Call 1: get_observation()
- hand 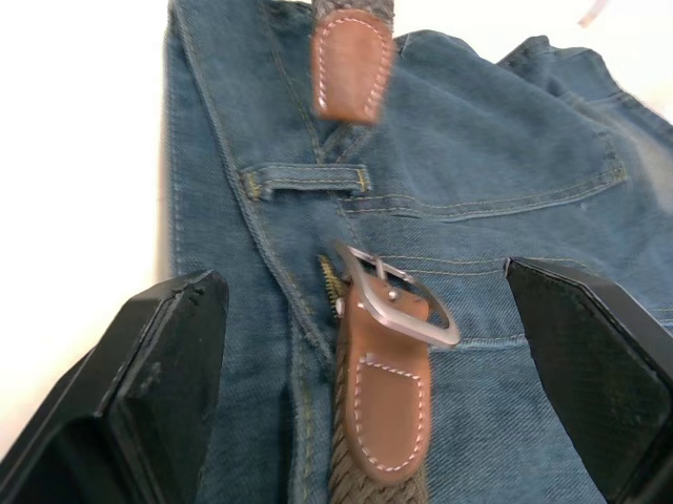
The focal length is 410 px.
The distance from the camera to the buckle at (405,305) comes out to 0.132 m.
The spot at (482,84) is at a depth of 0.285 m.
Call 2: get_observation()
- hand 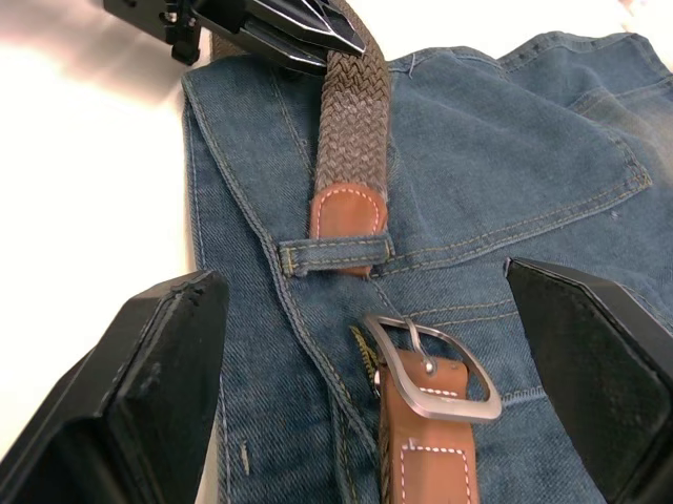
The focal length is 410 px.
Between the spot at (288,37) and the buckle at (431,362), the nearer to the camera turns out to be the buckle at (431,362).
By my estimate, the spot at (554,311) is 0.081 m from the camera.
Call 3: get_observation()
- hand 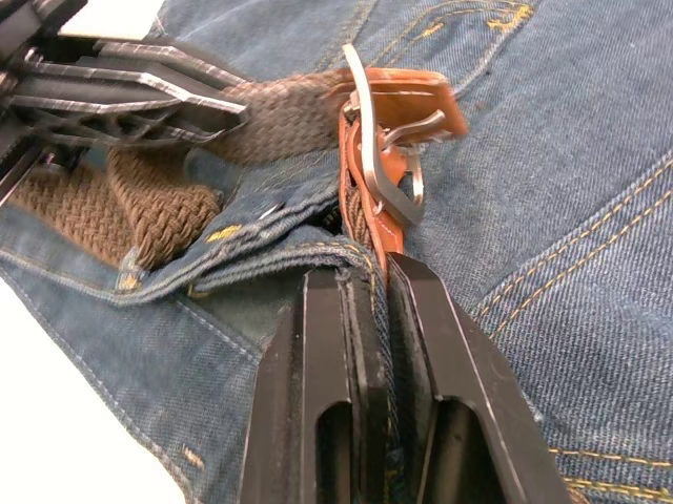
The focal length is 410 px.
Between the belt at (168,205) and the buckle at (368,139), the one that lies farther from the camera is the belt.
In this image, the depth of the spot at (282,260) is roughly 0.098 m.
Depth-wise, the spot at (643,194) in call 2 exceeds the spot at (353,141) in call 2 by 0.072 m.
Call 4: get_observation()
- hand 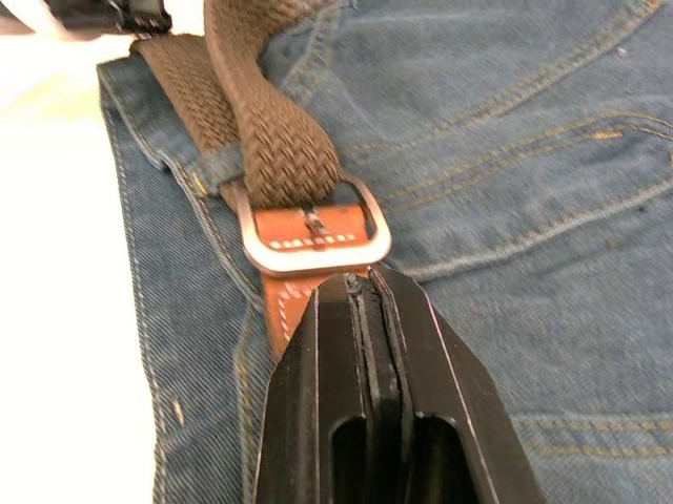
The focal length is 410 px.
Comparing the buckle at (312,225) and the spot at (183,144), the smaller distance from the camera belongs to the buckle at (312,225).
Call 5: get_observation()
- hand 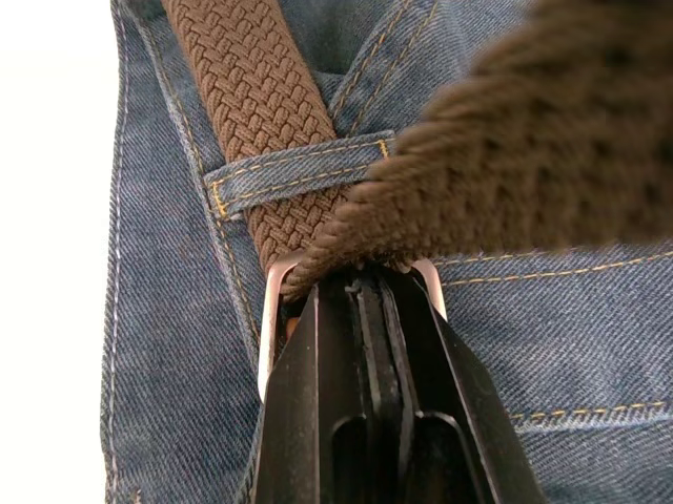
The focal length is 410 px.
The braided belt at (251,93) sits 0.119 m from the camera.
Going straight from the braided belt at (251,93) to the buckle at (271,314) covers 0.065 m.
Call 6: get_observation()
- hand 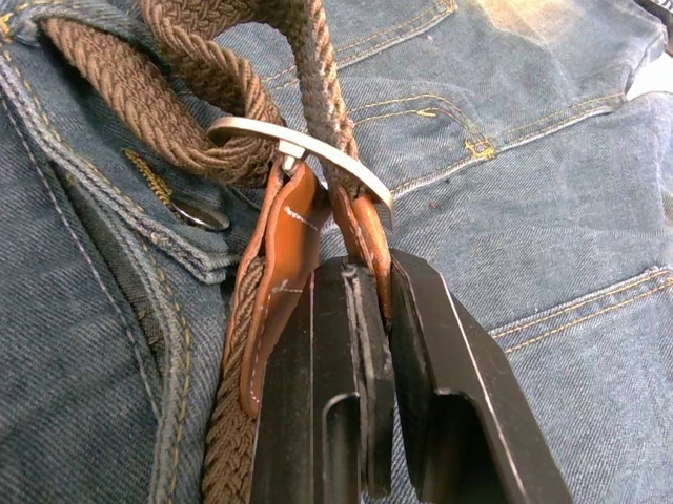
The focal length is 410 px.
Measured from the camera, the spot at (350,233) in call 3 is 0.095 m away.
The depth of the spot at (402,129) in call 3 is 0.118 m.
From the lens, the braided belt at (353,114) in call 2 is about 0.193 m away.
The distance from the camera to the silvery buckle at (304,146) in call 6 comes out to 0.086 m.
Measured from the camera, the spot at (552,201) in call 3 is 0.125 m away.
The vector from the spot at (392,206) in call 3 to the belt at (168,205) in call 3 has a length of 0.083 m.
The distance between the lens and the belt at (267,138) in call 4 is 0.117 m.
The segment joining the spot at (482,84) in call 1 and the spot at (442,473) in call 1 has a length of 0.251 m.
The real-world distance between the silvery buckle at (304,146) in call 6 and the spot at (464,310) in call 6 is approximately 0.045 m.
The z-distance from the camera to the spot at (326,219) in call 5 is 0.109 m.
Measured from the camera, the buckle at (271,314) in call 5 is 0.091 m away.
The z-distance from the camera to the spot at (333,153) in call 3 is 0.146 m.
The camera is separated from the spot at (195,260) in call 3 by 0.121 m.
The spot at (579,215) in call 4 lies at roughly 0.141 m from the camera.
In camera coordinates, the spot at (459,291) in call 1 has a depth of 0.171 m.
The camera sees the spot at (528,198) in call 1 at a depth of 0.240 m.
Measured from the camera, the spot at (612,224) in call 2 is 0.237 m away.
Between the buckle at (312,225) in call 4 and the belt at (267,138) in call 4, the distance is 0.030 m.
